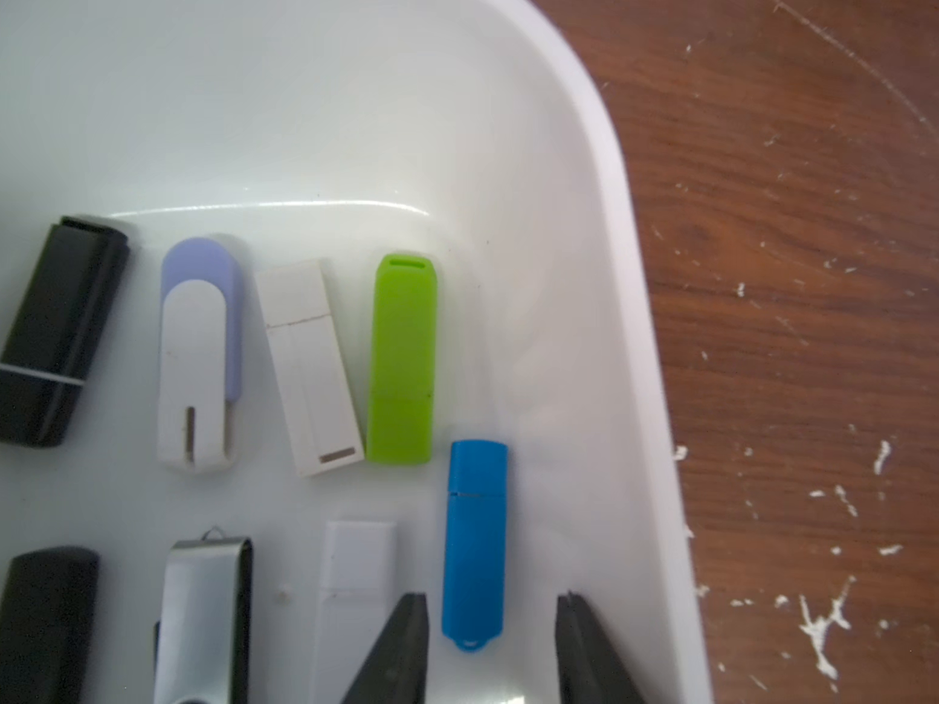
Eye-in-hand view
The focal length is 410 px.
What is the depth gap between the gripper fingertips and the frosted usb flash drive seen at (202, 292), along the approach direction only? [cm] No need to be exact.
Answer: Approx. 5 centimeters.
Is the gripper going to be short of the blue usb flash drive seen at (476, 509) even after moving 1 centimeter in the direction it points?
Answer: Yep.
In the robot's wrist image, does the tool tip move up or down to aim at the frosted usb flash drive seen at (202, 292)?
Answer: Up.
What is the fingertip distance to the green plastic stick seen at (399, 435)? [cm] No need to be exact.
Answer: Approx. 5 centimeters.
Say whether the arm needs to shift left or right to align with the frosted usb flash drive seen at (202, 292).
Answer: Left.
